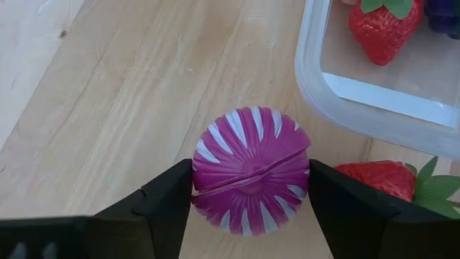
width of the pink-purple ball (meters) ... 0.048
